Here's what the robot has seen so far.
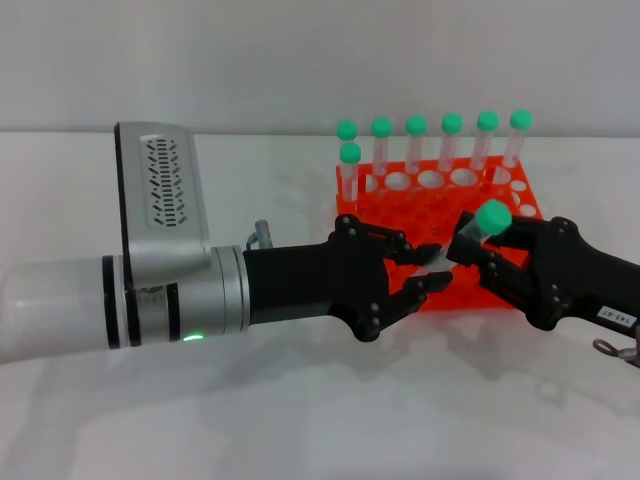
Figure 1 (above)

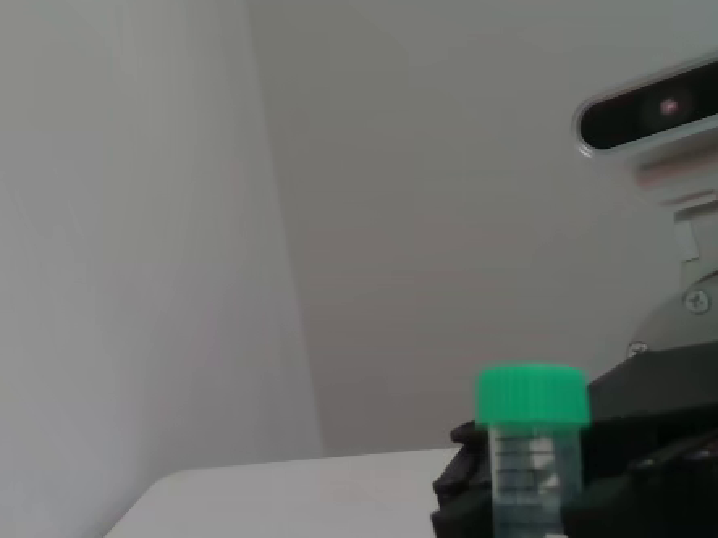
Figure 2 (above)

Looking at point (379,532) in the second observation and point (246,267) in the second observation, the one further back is point (246,267) in the second observation.
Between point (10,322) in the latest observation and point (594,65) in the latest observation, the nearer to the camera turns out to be point (10,322) in the latest observation.
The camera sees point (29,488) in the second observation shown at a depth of 0.601 meters.
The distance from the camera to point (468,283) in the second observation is 1.044 meters.
